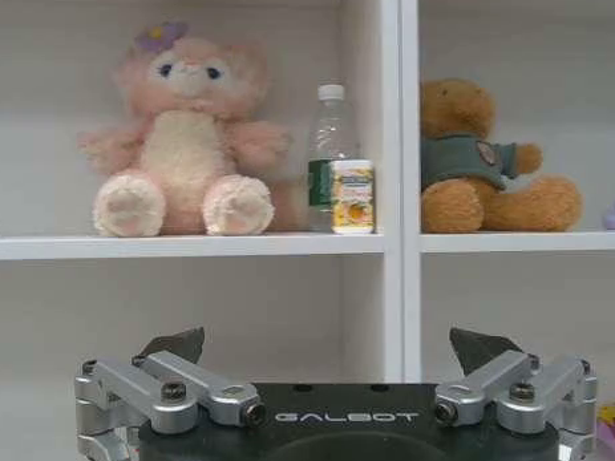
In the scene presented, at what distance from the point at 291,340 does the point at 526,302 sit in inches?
14.40

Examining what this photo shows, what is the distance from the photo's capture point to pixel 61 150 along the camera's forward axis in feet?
2.349

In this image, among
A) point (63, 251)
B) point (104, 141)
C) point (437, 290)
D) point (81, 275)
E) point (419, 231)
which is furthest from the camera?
point (437, 290)

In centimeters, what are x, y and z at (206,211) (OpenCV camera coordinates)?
(-10.5, -1.9, 54.3)

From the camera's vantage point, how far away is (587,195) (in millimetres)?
815

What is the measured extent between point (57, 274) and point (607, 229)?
74.3cm

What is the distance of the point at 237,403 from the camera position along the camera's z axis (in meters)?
0.129

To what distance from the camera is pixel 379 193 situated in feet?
1.813

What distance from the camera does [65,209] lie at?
28.31 inches

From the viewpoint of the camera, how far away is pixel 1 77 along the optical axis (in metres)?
0.704

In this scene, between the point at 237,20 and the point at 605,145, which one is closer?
the point at 237,20

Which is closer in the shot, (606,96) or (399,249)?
(399,249)

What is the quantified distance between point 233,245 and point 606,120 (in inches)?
25.60

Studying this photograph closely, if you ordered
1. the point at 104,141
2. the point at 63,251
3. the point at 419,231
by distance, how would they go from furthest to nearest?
the point at 104,141 > the point at 419,231 > the point at 63,251

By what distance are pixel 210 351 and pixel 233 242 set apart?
0.959 ft

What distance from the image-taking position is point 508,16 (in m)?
0.782

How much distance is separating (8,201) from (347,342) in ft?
1.659

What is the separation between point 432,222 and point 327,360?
307 millimetres

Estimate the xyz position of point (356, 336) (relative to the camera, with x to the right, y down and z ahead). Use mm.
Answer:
(62, 135, 666)

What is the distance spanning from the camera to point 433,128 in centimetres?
69.5

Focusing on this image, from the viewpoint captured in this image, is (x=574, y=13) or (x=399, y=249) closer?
(x=399, y=249)

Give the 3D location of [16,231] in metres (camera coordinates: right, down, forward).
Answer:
(-0.401, 0.002, 0.712)

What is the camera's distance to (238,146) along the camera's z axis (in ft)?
2.086
